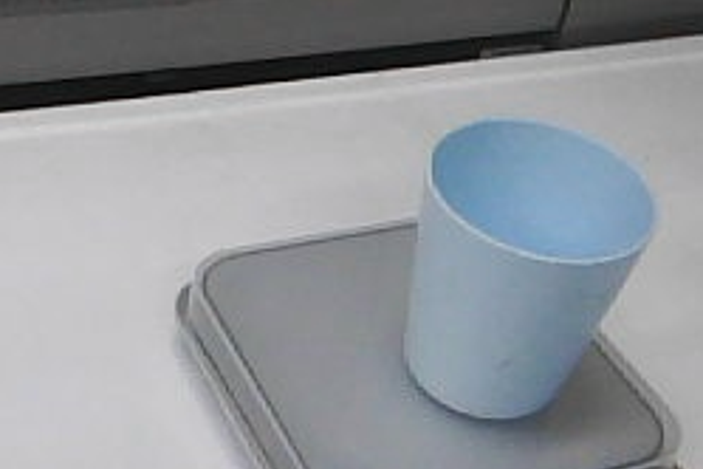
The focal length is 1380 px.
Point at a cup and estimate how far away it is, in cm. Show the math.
Pixel: (537, 218)
Edge pixels: (493, 415), (557, 128)
Size in pixels = √((557 − 493)² + (415 − 128)²) = 294 px
True size ≈ 9.9 cm
Distance = focal length × true size ÷ size in pixels = 1380 × 9.9 ÷ 294 = 46.5 cm
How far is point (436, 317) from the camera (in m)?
0.458
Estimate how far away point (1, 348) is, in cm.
52.8
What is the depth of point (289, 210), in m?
0.616
